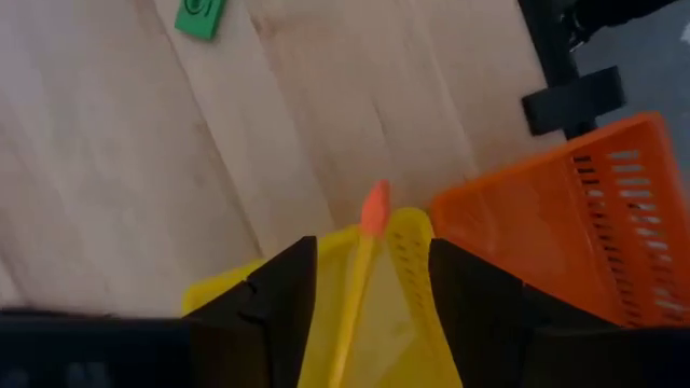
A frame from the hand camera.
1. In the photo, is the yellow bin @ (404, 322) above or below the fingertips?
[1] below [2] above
1
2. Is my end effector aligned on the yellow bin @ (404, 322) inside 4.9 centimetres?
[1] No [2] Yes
1
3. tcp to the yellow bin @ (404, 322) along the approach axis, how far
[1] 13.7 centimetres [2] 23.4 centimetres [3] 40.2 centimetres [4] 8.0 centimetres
4
